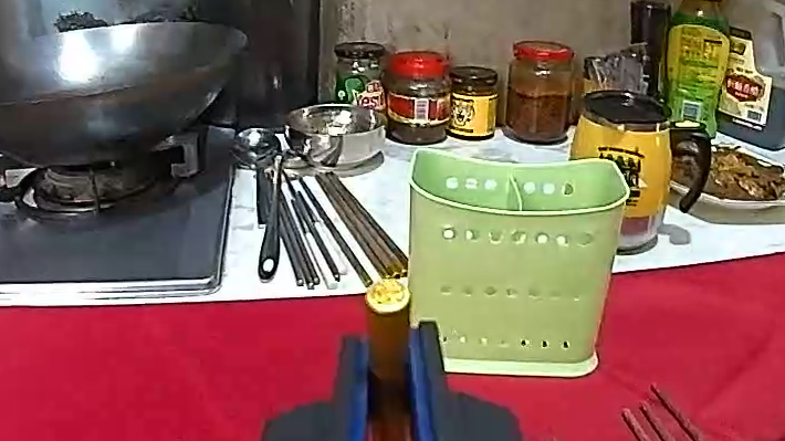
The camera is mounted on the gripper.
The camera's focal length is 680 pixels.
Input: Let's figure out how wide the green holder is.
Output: 13 cm
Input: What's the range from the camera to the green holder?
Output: 43 cm
